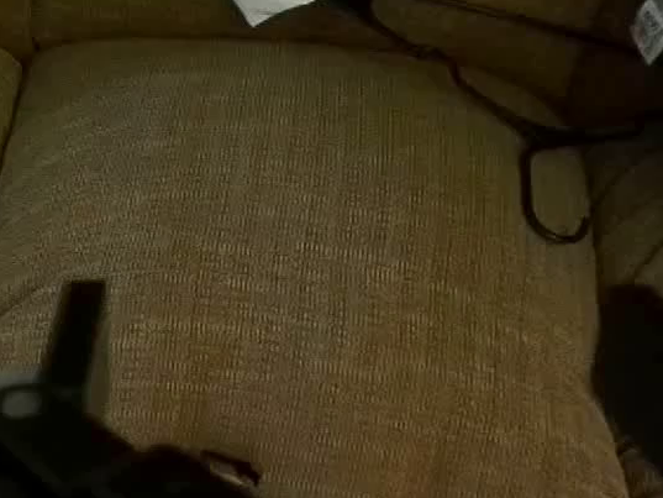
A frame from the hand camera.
Q1. Find out if the surface at (421, 350) is farther than 300 mm from the camera
a) Yes b) No
A1. a) Yes

Q2. Which of the surface at (629, 190) or the surface at (78, 157) is the shorter distance from the camera?
a) the surface at (629, 190) b) the surface at (78, 157)
A2. b) the surface at (78, 157)

Q3. Compared with the surface at (272, 286), is the surface at (577, 19) closer to the camera?
a) Yes b) No
A3. b) No

Q4. distance from the surface at (421, 350) to the surface at (468, 231)?
a) 29 mm b) 258 mm c) 60 mm d) 125 mm
A4. d) 125 mm

